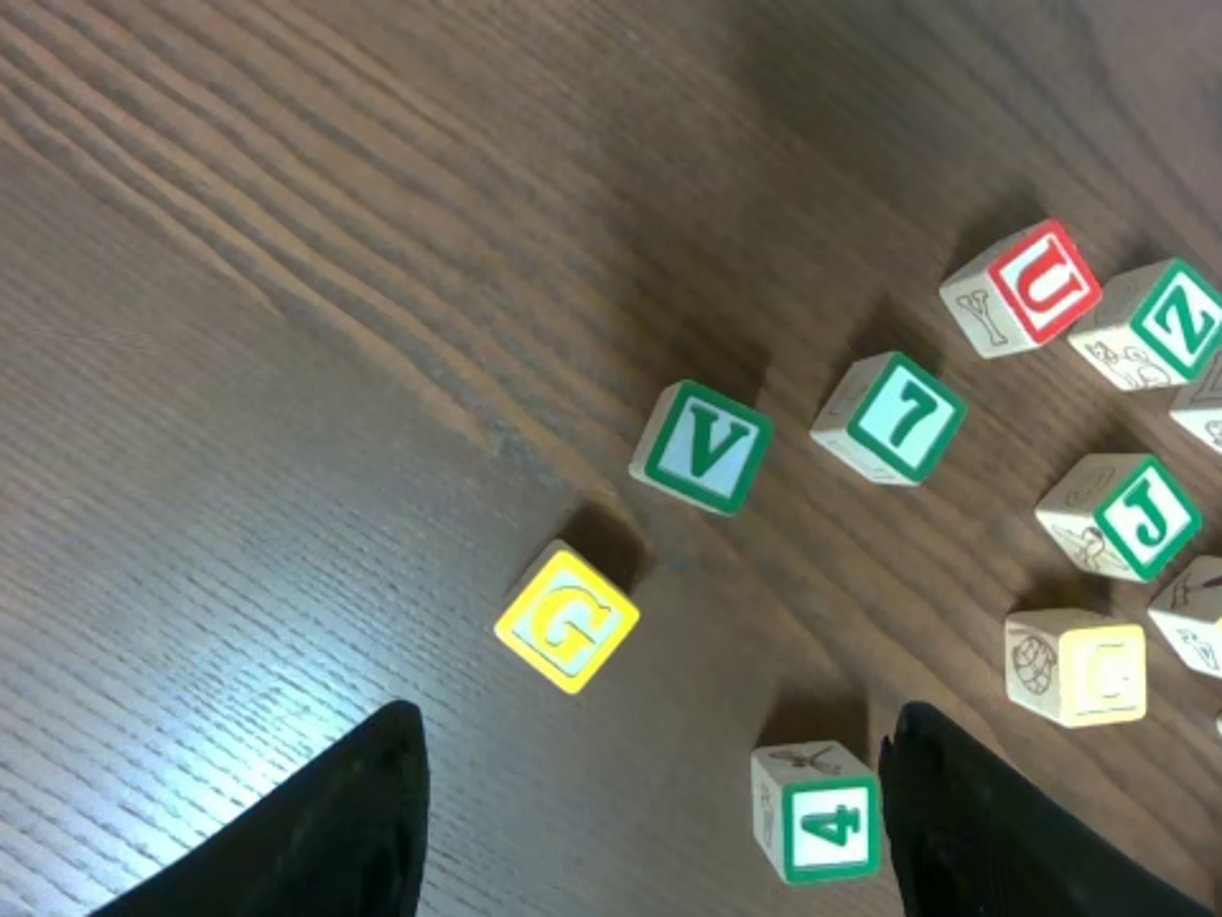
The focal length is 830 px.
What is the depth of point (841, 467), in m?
0.273
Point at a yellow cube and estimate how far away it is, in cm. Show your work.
Position in the image: (568, 622)
Opposite edges: (527, 663), (599, 576)
Apparent size = √((599 − 527)² + (663 − 576)²) = 113 px
Actual size ≈ 3.0 cm
Depth = focal length × actual size ÷ apparent size = 830 × 3.0 ÷ 113 = 22.0 cm
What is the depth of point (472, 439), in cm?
25.4
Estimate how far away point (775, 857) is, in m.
0.247
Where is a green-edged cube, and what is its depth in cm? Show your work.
Position in the image: (889, 419)
Opposite edges: (842, 384), (939, 457)
Apparent size = √((939 − 842)² + (457 − 384)²) = 121 px
Actual size ≈ 3.7 cm
Depth = focal length × actual size ÷ apparent size = 830 × 3.7 ÷ 121 = 25.4 cm
